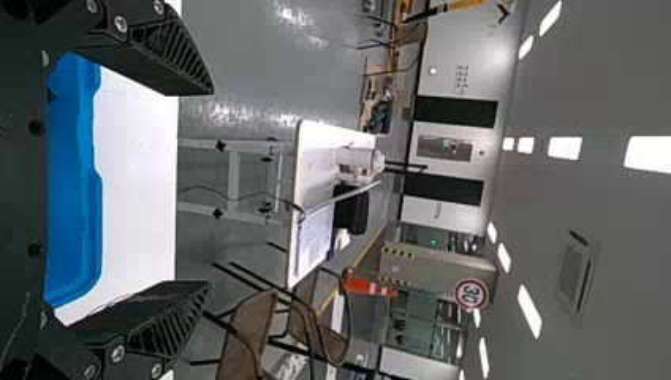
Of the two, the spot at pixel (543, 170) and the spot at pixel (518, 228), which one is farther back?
the spot at pixel (518, 228)
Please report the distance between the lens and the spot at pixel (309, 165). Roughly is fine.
1.2m
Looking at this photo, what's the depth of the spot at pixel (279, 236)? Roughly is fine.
2.8m
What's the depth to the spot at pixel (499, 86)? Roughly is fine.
9.2m
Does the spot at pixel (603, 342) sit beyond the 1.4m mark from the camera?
yes
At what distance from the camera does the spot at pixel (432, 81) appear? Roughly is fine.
9.7m
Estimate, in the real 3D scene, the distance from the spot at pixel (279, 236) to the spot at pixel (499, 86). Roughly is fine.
8.7m
